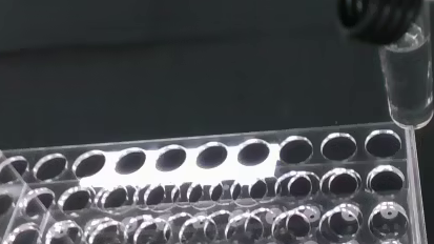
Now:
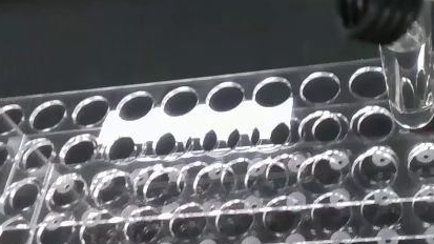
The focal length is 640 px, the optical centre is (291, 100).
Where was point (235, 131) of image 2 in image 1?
[219, 186]
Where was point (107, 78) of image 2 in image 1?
[105, 133]
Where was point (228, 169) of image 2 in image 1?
[211, 221]
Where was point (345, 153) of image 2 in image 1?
[316, 208]
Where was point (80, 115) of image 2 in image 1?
[79, 167]
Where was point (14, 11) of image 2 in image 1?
[18, 65]
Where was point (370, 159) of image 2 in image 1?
[339, 214]
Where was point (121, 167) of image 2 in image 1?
[113, 216]
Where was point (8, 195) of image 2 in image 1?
[10, 239]
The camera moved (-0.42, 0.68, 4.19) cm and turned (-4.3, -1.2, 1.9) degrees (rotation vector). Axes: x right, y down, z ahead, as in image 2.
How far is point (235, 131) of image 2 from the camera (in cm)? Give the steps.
Same point in image 1: (219, 186)
Lens distortion: small
Corrected for the turn = (219, 186) rotated by (4.3, 1.2, -1.9) degrees = (235, 139)
Shift in y = 139 - 131 = 8 px, too small to triangulate
Estimated depth ≈ 31.8 cm
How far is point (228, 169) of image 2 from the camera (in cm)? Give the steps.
Same point in image 1: (211, 221)
Lens distortion: small
Corrected for the turn = (211, 221) rotated by (4.3, 1.2, -1.9) degrees = (229, 174)
Shift in y = 174 - 169 = 5 px, too small to triangulate
Estimated depth ≈ 32.0 cm
